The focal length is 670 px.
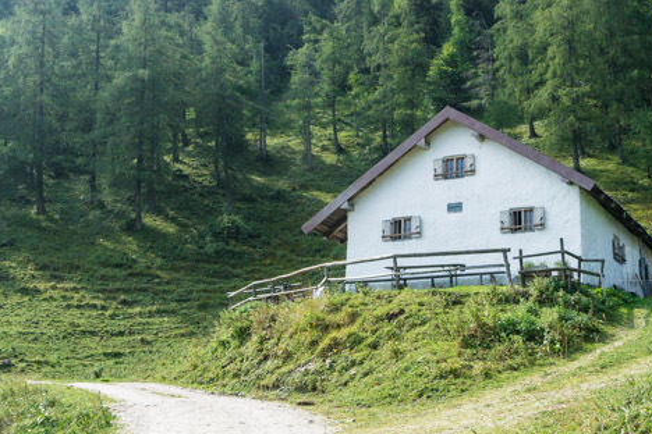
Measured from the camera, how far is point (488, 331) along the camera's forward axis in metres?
18.1

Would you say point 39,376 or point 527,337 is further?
point 39,376

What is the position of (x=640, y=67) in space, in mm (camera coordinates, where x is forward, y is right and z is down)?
(56945, 25649, -12197)

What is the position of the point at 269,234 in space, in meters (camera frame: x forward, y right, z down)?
(52.33, -4.45, 1.39)

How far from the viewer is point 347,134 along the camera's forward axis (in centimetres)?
7539

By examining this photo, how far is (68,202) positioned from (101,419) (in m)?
44.9

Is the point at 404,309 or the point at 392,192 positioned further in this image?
the point at 392,192

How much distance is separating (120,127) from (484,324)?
3843cm

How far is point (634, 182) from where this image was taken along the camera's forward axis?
168 ft

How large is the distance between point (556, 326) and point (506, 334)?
51.0 inches

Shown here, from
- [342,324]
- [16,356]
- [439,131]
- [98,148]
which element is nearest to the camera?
[342,324]

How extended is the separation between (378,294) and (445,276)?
2940 mm

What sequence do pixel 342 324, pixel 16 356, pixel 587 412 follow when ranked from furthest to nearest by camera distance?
pixel 16 356
pixel 342 324
pixel 587 412

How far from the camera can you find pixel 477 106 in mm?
76388

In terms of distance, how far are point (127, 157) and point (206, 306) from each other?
1660cm

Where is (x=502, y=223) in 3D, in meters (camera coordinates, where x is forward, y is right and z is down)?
(25.44, 6.56, 0.26)

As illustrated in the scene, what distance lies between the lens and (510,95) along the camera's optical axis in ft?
200

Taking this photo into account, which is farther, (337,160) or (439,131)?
(337,160)

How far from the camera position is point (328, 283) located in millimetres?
24668

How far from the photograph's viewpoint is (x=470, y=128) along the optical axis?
26.4 metres

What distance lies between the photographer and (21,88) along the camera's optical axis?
174ft

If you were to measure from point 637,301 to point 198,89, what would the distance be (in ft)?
138

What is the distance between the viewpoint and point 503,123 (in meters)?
68.8
